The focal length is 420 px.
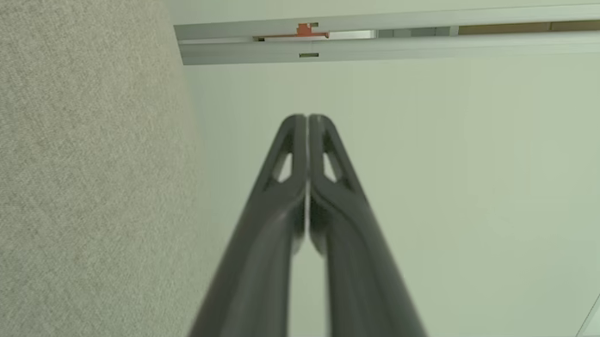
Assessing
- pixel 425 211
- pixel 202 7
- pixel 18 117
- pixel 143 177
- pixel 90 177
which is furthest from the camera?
pixel 425 211

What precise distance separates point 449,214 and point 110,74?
0.855 meters

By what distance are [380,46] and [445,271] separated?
0.633m

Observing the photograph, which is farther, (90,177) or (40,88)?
(90,177)

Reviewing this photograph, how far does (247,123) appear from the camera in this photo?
0.834 meters

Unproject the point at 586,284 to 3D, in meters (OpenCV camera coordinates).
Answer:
(0.730, 0.295, 1.116)

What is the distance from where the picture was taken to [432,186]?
92.2 cm

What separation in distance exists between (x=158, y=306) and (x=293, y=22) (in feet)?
1.692

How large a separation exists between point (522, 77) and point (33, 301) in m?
0.800

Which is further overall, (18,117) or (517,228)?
(517,228)

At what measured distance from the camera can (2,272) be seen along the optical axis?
0.633 ft

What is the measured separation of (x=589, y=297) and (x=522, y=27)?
801mm

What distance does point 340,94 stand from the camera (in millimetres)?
786

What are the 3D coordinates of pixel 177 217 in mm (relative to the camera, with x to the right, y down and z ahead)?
(-114, 45, 402)

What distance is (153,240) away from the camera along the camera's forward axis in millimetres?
346

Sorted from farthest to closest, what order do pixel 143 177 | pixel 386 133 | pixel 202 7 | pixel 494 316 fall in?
1. pixel 494 316
2. pixel 386 133
3. pixel 202 7
4. pixel 143 177

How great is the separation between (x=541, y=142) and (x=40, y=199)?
0.885 m

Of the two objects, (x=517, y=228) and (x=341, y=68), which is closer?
(x=341, y=68)

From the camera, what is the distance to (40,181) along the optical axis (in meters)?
0.212

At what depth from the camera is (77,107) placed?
0.239 metres

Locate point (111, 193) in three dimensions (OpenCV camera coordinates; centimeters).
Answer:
(-12.4, 1.6, 27.9)

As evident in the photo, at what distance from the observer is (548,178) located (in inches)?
35.45

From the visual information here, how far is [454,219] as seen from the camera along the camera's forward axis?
983 millimetres
